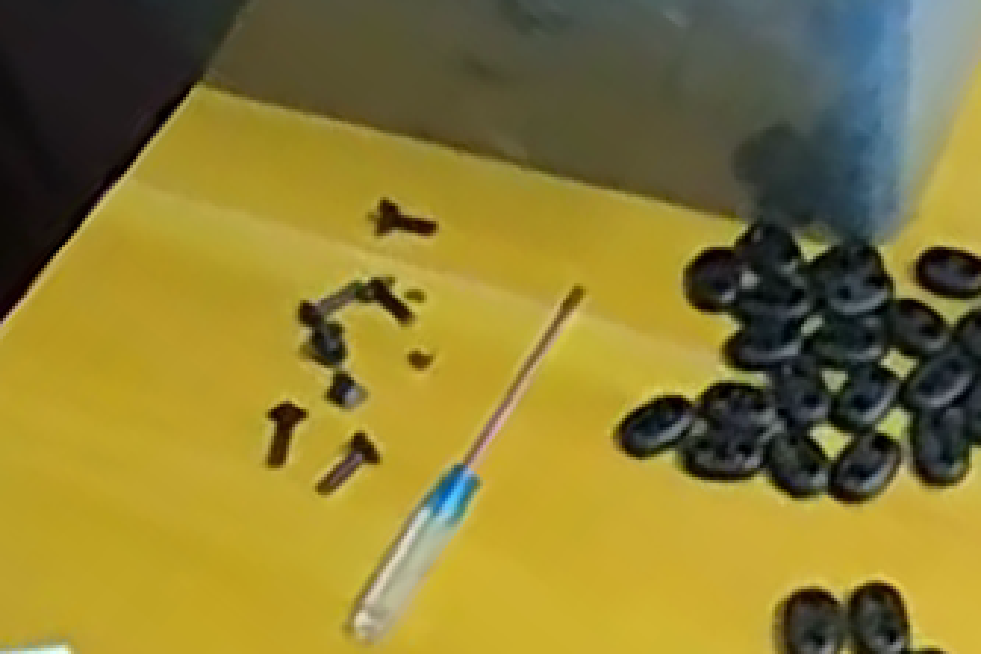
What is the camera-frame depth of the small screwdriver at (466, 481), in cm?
56.6
